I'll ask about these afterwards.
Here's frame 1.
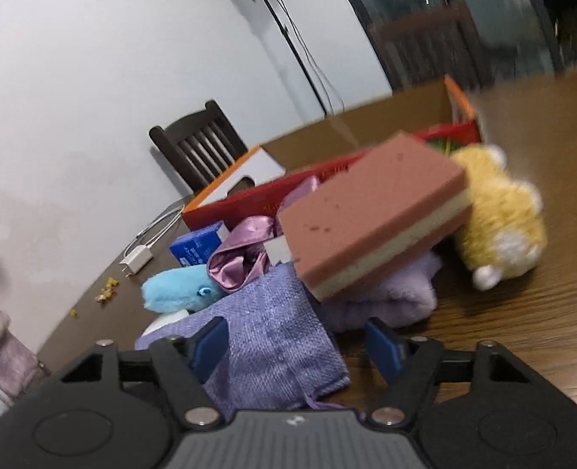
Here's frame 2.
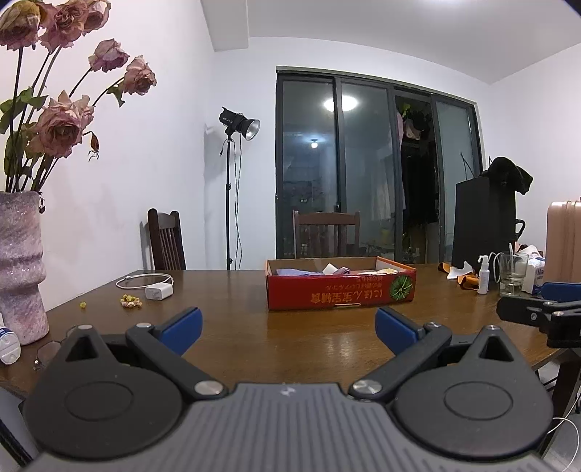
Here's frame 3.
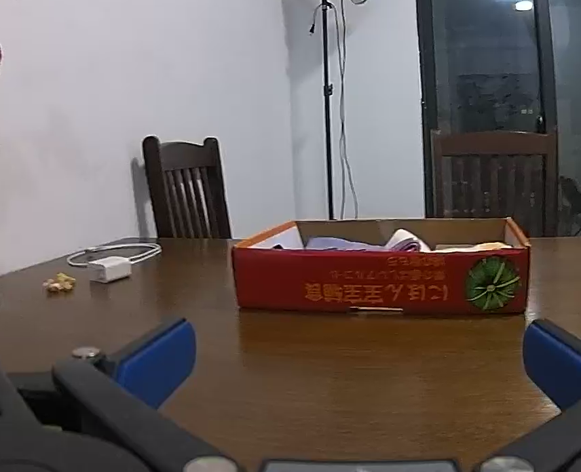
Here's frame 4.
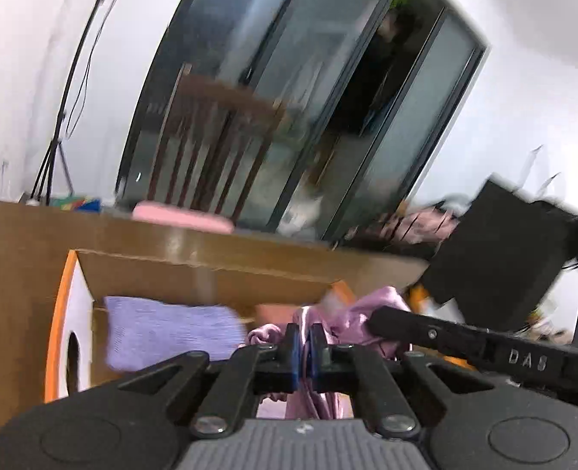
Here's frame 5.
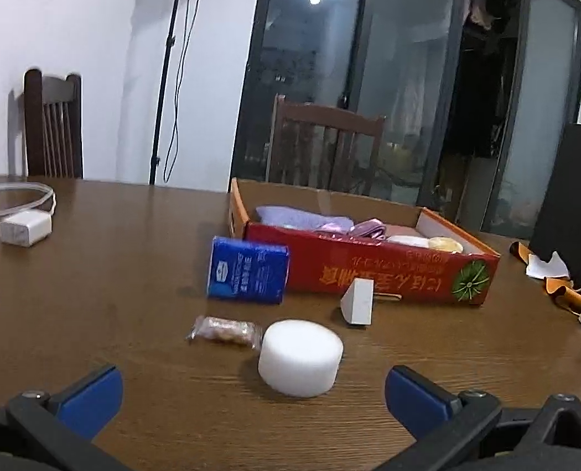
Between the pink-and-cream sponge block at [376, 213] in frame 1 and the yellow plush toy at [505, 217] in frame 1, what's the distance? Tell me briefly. Roughly 6.8 cm in a straight line.
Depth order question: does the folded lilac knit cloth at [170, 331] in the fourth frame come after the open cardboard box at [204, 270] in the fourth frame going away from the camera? no
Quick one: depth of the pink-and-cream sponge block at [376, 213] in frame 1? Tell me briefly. Depth: 14.3 cm.
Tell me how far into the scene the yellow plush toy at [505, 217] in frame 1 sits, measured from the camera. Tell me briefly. 13.0 cm, roughly.
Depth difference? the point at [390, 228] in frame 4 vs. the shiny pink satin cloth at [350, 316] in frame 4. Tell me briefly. Roughly 199.0 cm.
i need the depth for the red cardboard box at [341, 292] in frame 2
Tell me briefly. Roughly 54.1 cm from the viewpoint.
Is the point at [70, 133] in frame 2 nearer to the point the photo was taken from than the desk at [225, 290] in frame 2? yes
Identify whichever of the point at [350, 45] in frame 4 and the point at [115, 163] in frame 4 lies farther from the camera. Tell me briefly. Farther: the point at [350, 45] in frame 4
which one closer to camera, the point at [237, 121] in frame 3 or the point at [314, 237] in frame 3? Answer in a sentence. I'd say the point at [314, 237] in frame 3.
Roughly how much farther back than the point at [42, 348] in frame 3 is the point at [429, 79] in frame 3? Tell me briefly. Around 168.9 cm, I think.
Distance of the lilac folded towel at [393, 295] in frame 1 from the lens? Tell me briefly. 15.5 cm from the camera.
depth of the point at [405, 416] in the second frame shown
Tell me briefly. Approximately 4.7 cm.
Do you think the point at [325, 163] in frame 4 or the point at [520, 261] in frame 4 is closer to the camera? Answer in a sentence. The closer one is the point at [520, 261] in frame 4.
